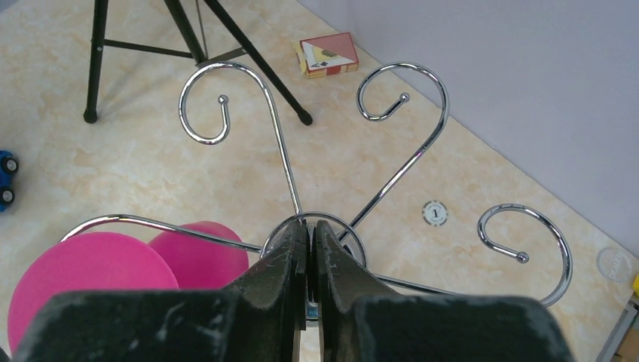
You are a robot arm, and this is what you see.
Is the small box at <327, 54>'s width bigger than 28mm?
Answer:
yep
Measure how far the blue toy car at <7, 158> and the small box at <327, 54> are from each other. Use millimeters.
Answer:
524mm
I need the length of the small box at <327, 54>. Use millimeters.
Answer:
98mm
